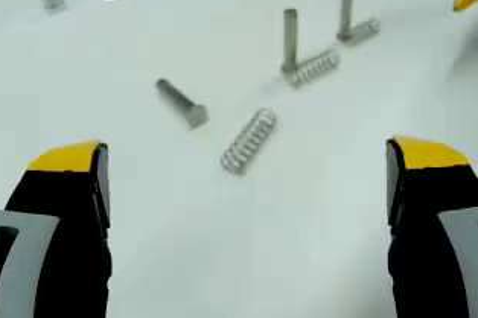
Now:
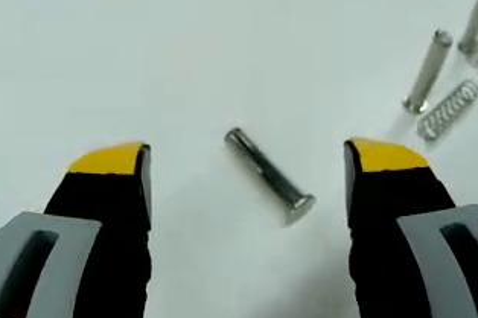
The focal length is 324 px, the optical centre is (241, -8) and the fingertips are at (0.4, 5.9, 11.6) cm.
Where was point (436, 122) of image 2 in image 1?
[302, 75]
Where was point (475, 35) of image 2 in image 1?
[349, 25]
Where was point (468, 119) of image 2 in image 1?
[333, 76]
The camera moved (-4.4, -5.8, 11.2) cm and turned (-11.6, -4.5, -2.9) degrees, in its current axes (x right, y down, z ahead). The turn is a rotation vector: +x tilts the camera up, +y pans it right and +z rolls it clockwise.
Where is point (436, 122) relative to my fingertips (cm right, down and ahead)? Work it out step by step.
Same point in image 1: (302, 75)
Lens distortion: too large to triangulate
Depth by eye ≈ 15.9 cm
Right of the camera ≈ 11.8 cm
Down from the camera ≈ 7.9 cm
From the fingertips = (right, down, depth) - fingertips = (11.8, 7.9, 15.9) - (0.4, 5.9, 11.6) = (11.4, 2.0, 4.3) cm
Between the fingers? no
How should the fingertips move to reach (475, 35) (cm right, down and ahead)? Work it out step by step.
Same point in image 1: (349, 25)
Lens distortion: too large to triangulate
Depth by eye ≈ 19.7 cm
Right of the camera ≈ 17.8 cm
Down from the camera ≈ 3.3 cm
From the fingertips = (right, down, depth) - fingertips = (17.8, 3.3, 19.7) - (0.4, 5.9, 11.6) = (17.4, -2.6, 8.1) cm
Between the fingers? no
